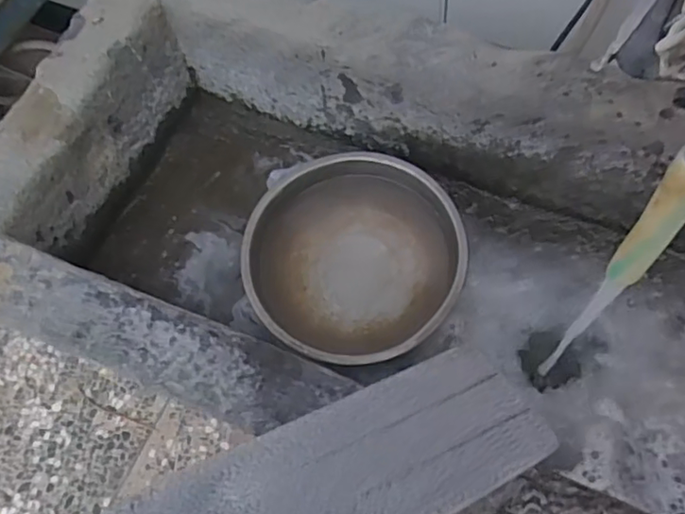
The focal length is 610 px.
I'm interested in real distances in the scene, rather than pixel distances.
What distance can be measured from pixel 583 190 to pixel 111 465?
1.034m

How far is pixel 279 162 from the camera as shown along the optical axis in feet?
2.700

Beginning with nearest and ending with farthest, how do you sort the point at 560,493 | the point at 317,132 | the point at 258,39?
the point at 560,493 < the point at 258,39 < the point at 317,132

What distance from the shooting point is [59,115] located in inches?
26.74

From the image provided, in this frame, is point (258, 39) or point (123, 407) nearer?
point (258, 39)

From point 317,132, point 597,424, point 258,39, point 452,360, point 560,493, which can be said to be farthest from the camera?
point 317,132

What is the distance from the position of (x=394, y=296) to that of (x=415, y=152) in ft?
0.603

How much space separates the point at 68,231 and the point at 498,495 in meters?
0.562

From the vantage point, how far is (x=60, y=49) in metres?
0.722

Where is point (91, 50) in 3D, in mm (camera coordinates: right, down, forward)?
(-293, -241, 711)

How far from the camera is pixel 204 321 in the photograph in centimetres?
57.9

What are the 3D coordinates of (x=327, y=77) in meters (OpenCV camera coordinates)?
(-0.018, -0.215, 0.722)

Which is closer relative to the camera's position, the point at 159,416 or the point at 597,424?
the point at 597,424

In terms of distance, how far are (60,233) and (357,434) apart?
45.2 cm

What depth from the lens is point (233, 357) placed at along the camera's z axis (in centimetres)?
55.6

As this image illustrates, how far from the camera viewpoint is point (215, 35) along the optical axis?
751mm

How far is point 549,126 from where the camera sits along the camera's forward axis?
643mm

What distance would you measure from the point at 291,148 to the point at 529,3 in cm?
40.1

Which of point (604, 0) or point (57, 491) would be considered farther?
point (57, 491)

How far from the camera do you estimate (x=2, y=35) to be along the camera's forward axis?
2.727 ft

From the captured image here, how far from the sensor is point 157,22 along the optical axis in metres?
0.747

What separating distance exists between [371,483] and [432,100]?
16.65 inches

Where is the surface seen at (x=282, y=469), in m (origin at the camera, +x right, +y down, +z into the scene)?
(-0.044, 0.156, 0.446)
